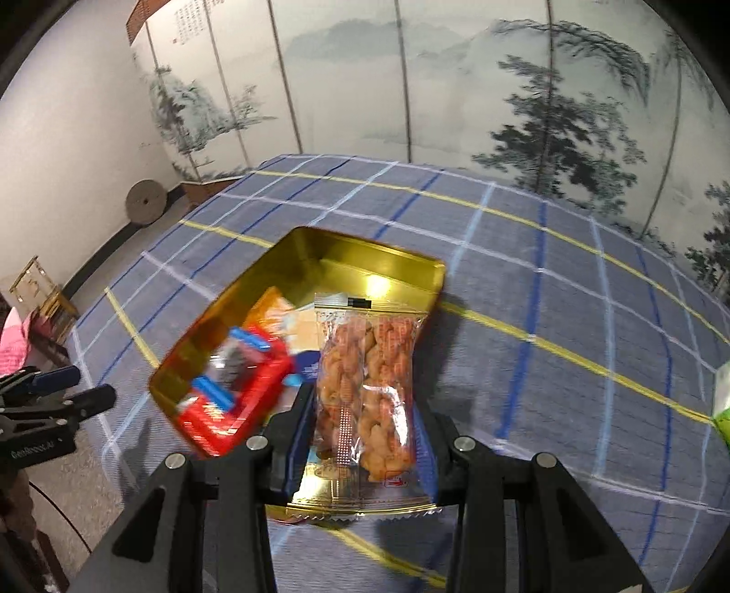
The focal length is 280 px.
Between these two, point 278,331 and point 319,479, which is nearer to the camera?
point 319,479

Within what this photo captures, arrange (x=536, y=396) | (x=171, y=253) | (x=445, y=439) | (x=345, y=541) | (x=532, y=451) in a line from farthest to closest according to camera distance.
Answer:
1. (x=171, y=253)
2. (x=536, y=396)
3. (x=532, y=451)
4. (x=345, y=541)
5. (x=445, y=439)

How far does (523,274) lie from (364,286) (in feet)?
0.608

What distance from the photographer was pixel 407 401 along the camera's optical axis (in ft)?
0.336

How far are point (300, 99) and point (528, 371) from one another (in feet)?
4.051

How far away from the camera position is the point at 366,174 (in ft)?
1.609

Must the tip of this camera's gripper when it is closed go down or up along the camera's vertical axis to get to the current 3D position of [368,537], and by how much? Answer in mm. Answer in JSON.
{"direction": "down", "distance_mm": 111}

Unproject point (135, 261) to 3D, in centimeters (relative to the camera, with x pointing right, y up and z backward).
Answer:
(-44.4, 10.8, -41.9)

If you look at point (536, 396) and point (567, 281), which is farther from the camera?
point (567, 281)

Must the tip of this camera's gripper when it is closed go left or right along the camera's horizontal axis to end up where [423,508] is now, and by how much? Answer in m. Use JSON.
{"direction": "right", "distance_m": 0.022}

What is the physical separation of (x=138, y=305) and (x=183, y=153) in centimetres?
180.8

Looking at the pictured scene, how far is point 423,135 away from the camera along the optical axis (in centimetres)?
85.1

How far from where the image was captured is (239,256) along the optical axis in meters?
0.363

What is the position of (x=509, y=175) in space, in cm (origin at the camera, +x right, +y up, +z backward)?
(50.8, 47.4, -76.3)

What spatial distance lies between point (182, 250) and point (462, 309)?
1.456ft

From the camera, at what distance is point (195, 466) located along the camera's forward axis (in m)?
0.064

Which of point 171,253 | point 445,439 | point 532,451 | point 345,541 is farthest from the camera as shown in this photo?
point 171,253

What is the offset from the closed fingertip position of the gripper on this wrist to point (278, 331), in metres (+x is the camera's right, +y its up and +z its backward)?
(-0.069, 0.023, -0.100)

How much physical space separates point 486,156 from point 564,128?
1.004 ft

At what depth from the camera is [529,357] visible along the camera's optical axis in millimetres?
217

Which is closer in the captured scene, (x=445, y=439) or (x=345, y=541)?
(x=445, y=439)

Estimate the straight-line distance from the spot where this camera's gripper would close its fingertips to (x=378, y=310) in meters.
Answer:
0.040

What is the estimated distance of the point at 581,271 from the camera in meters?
0.277

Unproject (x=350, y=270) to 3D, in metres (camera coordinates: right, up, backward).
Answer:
(-0.010, 0.050, -0.308)

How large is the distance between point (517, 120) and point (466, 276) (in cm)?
74.1

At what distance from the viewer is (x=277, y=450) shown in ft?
0.232

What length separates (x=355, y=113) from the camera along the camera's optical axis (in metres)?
0.882
